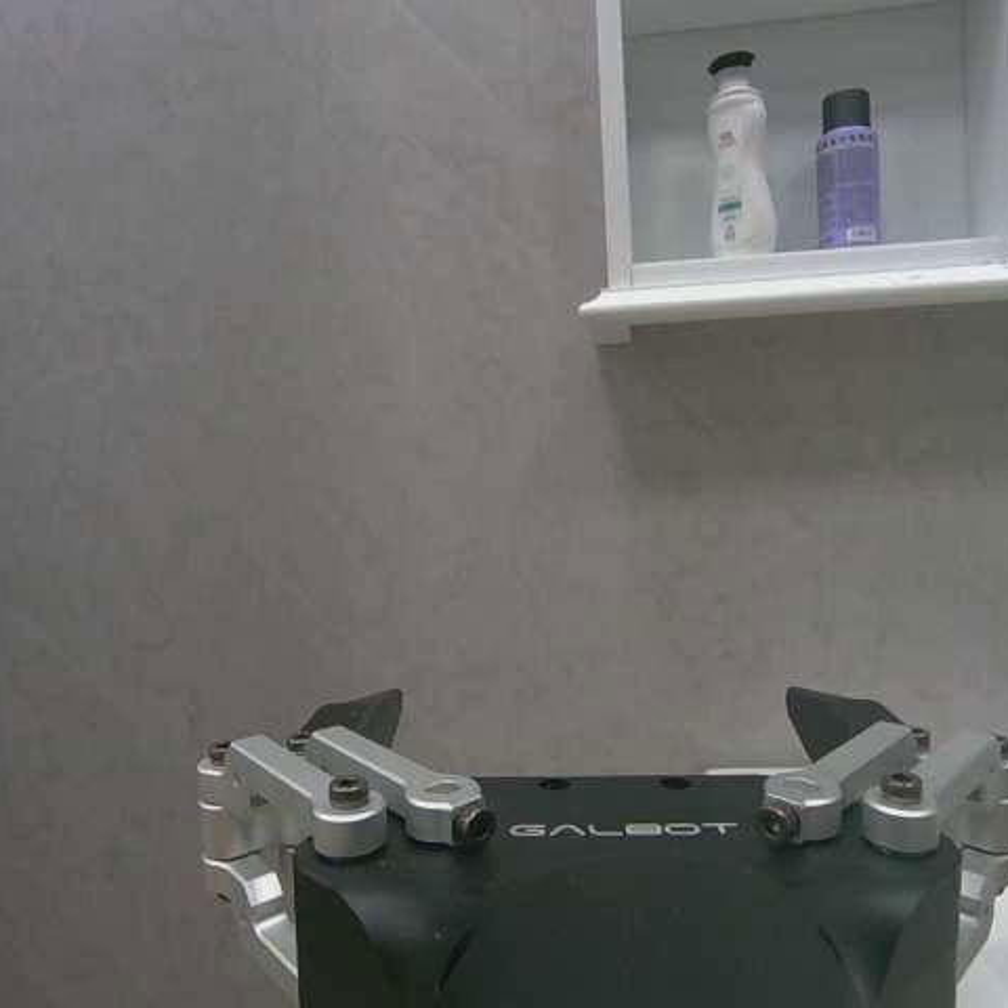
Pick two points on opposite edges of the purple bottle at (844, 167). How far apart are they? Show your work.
True size ≈ 4.2 cm
Edges: (818, 168), (879, 167)
Apparent size = √((879 - 818)² + (168 - 167)²) = 61 px
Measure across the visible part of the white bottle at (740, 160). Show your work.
True size ≈ 14.2 cm
Edges: (735, 53), (745, 252)
Apparent size = √((745 - 735)² + (252 - 53)²) = 199 px
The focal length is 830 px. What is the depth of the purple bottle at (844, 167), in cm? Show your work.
Depth = focal length × true size / apparent size = 830 × 4.2 / 61 = 57.1 cm
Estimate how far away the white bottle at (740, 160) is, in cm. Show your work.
Depth = focal length × true size / apparent size = 830 × 14.2 / 199 = 59.2 cm
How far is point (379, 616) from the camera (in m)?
0.735
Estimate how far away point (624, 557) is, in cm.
70.1
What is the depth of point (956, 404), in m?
0.655
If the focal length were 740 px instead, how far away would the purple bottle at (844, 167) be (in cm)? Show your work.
Depth = focal length × true size / apparent size = 740 × 4.2 / 61 = 51.0 cm
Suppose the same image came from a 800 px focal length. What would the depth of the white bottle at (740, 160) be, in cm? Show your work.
Depth = focal length × true size / apparent size = 800 × 14.2 / 199 = 57.1 cm
